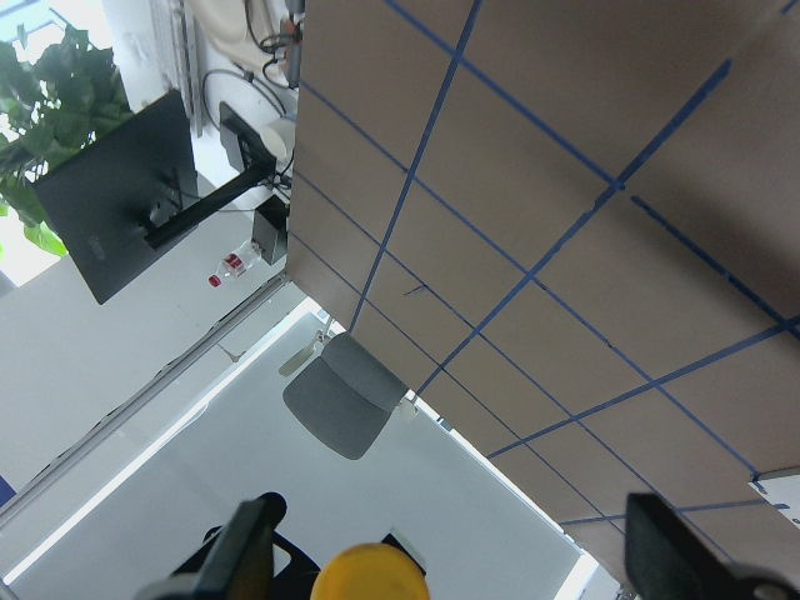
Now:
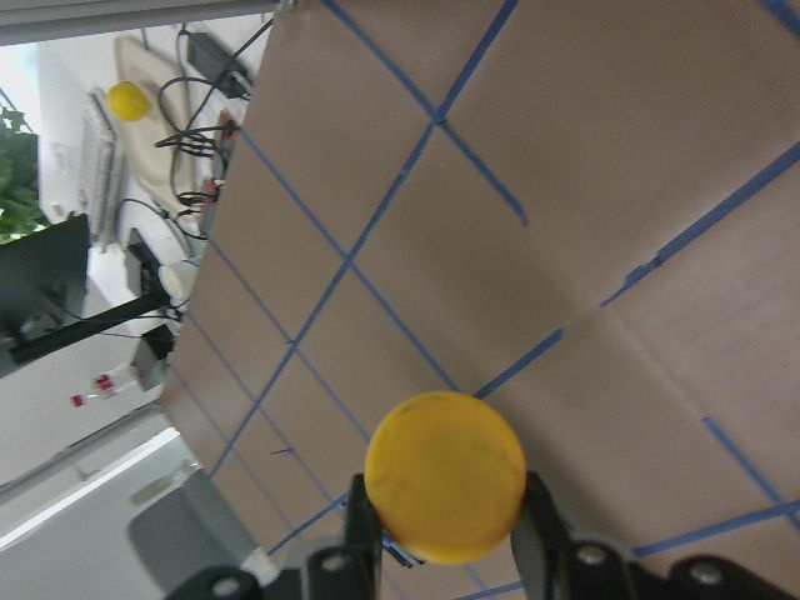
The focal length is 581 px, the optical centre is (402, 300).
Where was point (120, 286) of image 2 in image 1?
[223, 167]
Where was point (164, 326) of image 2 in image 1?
[274, 197]
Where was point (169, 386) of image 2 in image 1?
[293, 253]
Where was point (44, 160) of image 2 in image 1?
[121, 58]
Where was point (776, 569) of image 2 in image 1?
out of view
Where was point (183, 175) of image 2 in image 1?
[259, 21]
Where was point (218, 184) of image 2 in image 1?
[297, 21]
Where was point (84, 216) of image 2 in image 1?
[176, 90]
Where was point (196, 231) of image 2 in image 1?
[285, 82]
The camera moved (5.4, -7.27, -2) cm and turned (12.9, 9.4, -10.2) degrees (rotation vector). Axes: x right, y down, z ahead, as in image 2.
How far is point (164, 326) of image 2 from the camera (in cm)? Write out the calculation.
Same point in image 1: (274, 197)
Lens distortion: small
With the camera's turn undone = (274, 197) rotated by (-12.9, -9.4, 10.2) degrees = (183, 296)
Parallax in y = 296 − 326 = -30 px
Pixels from centre = 296 − 300 = -4 px
Depth = (focal length × move down − pixels from centre × move ahead) ÷ parallax = (581 × (-7.27) − (-4) × (-2)) ÷ (-30) = (-4223.87 − 8) ÷ (-30) = -4231.87 ÷ (-30) = 141.1 cm
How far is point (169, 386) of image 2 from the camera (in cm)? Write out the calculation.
Same point in image 1: (293, 253)
Lens distortion: small
With the camera's turn undone = (293, 253) rotated by (-12.9, -9.4, 10.2) degrees = (189, 356)
Parallax in y = 356 − 386 = -30 px
Pixels from centre = 356 − 300 = 56 px
Depth = (focal length × move down − pixels from centre × move ahead) ÷ parallax = (581 × (-7.27) − 56 × (-2)) ÷ (-30) = (-4223.87 − (-112)) ÷ (-30) = -4111.87 ÷ (-30) = 137.1 cm
